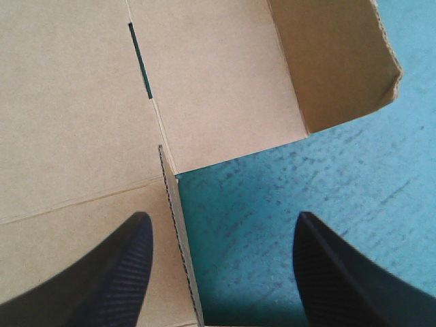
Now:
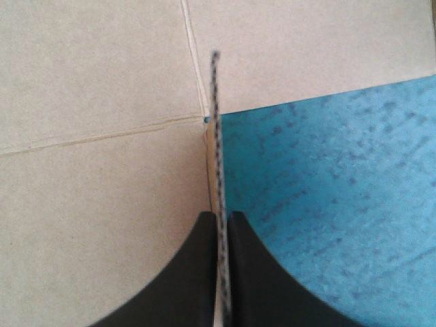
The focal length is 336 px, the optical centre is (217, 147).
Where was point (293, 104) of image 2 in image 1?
[237, 159]
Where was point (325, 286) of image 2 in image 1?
[272, 276]
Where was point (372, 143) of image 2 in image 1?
[287, 177]
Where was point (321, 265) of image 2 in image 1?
[267, 261]
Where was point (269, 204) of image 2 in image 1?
[229, 223]
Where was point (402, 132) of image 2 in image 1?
[302, 169]
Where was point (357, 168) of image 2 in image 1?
[280, 194]
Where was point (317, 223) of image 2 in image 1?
[261, 232]
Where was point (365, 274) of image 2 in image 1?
hidden
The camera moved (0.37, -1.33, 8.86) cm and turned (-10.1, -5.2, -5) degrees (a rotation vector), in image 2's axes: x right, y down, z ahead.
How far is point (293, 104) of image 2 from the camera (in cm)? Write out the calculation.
Same point in image 1: (237, 159)
Lens distortion: small
With the camera's turn undone = (237, 159) rotated by (10.1, 5.2, 5) degrees = (270, 102)
Disparity in x = 270 - 293 = -23 px
Pixels from centre = 270 - 217 = 53 px
Depth = (focal length × move right - pixels from centre × move ahead) / disparity = (336 × 0.37 - 53 × 8.86) / (-23) = (124.32 - 469.58) / (-23) = -345.26 / (-23) = 15.0 cm
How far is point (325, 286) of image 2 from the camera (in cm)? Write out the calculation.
Same point in image 1: (272, 276)
Lens distortion: small
With the camera's turn undone = (272, 276) rotated by (10.1, 5.2, 5) degrees = (292, 219)
Disparity in y = 219 - 286 = -67 px
Pixels from centre = 219 - 147 = 72 px
Depth = (focal length × move down - pixels from centre × move ahead) / disparity = (336 × (-1.33) - 72 × 8.86) / (-67) = (-446.88 - 637.92) / (-67) = -1084.8 / (-67) = 16.2 cm
